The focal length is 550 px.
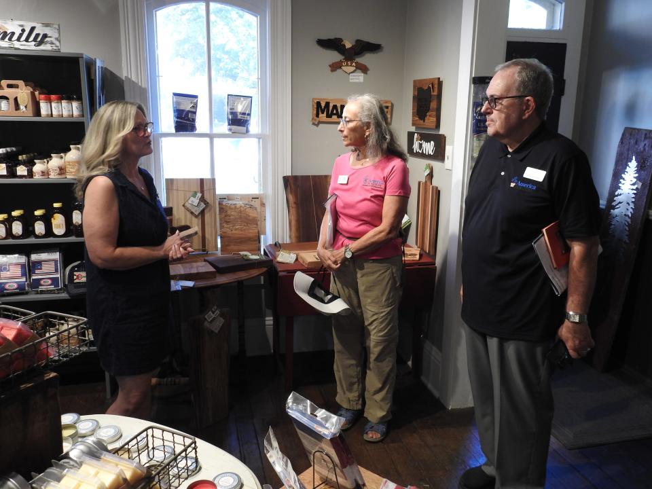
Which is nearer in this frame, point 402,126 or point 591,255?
point 591,255

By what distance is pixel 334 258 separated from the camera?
266 cm

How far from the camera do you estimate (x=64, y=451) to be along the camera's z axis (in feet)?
4.14

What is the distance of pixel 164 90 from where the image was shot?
336 centimetres

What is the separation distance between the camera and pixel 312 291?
2.74m

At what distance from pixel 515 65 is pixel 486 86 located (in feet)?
2.56

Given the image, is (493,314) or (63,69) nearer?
(493,314)

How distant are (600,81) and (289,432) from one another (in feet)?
9.14

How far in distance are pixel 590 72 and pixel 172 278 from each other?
283 cm

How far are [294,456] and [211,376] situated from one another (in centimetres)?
59

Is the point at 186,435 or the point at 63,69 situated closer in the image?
the point at 186,435

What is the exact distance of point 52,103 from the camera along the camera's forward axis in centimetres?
287

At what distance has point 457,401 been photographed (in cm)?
304

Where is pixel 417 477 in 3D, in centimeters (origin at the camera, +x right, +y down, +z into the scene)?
(40, 103, 244)

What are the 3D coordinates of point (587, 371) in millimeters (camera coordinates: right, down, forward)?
(1646, 796, 3475)

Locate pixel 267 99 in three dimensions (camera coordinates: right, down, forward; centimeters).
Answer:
(-37, -92, 349)

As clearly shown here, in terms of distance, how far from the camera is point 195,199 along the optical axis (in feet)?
11.1

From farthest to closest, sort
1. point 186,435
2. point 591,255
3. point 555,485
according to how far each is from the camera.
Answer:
point 555,485, point 591,255, point 186,435

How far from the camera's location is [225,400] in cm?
293

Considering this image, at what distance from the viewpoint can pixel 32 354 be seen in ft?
3.45

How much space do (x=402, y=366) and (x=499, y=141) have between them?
77.2 inches

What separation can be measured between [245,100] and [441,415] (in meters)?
2.19

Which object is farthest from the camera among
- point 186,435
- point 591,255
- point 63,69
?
point 63,69
